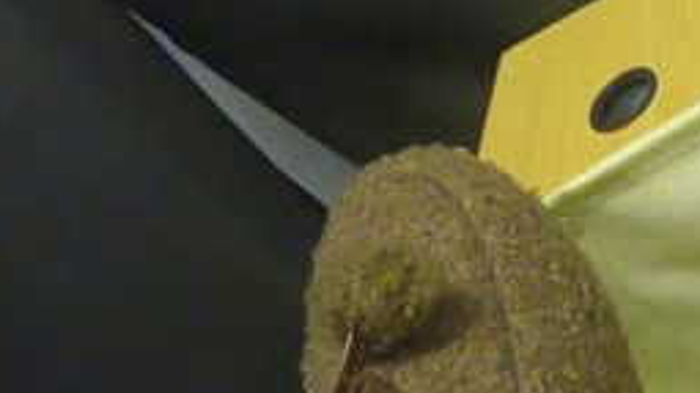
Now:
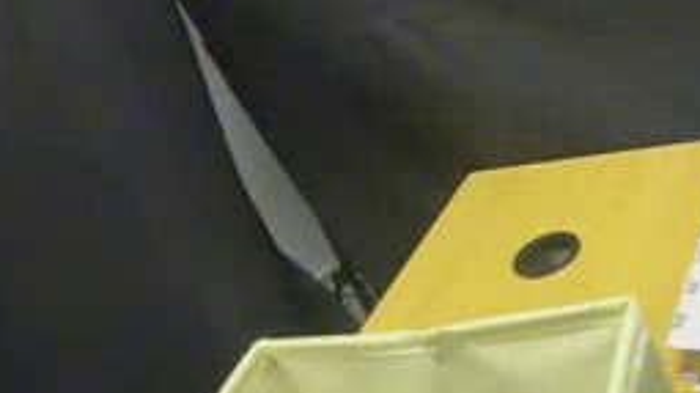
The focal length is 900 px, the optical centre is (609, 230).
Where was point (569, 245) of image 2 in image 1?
[645, 81]
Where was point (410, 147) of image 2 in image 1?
[428, 54]
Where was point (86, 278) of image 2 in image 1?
[154, 314]
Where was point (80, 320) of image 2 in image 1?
[167, 358]
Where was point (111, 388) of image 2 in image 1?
out of view
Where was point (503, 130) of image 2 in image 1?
out of view
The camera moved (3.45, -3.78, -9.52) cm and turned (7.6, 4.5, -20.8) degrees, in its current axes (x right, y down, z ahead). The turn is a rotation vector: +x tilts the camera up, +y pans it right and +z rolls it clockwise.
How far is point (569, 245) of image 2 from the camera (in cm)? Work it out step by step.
Same point in image 1: (645, 81)
Lens distortion: too large to triangulate
Depth by eye ≈ 69.5 cm
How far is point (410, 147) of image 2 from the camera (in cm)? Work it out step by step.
Same point in image 1: (428, 54)
Lens distortion: too large to triangulate
Depth by eye ≈ 93.7 cm
